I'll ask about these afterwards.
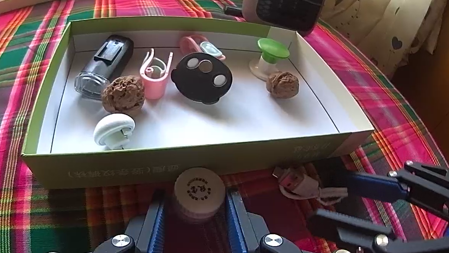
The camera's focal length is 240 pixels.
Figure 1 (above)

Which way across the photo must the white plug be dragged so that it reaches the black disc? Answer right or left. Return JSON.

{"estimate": "right"}

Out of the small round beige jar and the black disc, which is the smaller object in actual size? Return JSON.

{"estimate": "small round beige jar"}

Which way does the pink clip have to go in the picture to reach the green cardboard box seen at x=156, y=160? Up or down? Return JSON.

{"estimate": "down"}

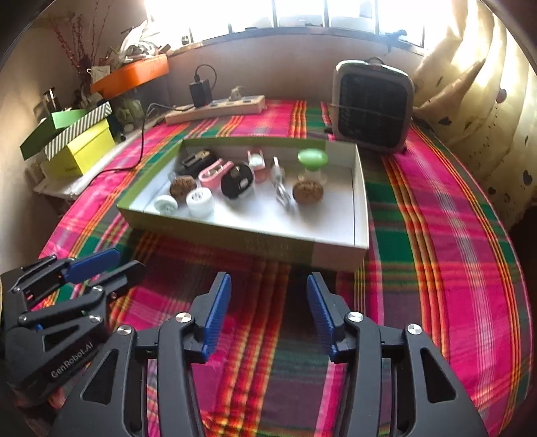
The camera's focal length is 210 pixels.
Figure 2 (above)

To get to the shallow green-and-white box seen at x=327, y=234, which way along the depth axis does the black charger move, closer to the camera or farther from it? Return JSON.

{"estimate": "closer"}

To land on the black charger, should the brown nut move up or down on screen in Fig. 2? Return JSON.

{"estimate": "up"}

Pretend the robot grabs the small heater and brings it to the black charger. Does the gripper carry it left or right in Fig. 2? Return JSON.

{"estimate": "left"}

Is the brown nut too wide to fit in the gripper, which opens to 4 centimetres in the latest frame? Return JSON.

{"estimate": false}

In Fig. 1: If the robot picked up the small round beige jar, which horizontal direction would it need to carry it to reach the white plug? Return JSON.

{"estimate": "left"}

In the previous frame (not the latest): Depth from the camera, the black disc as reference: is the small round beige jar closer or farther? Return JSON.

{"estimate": "closer"}

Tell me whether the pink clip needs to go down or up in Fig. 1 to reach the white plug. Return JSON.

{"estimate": "down"}

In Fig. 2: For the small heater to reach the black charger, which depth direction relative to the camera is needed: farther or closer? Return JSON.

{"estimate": "farther"}

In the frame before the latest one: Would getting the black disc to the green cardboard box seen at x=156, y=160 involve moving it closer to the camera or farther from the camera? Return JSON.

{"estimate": "closer"}

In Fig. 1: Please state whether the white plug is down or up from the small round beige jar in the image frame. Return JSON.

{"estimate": "up"}

